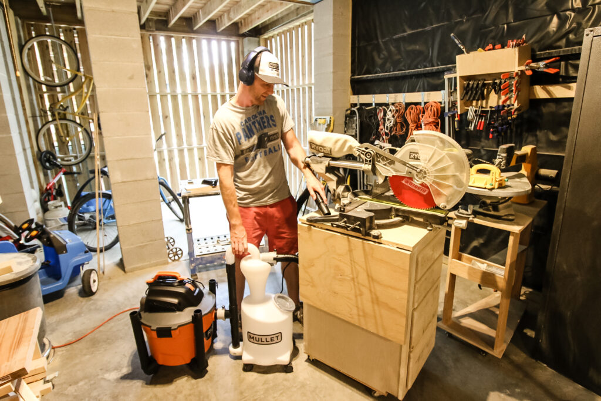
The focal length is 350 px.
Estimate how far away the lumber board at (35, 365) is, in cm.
192.2
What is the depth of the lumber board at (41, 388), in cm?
187.6
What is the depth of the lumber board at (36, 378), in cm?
190.5
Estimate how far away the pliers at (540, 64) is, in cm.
222.5
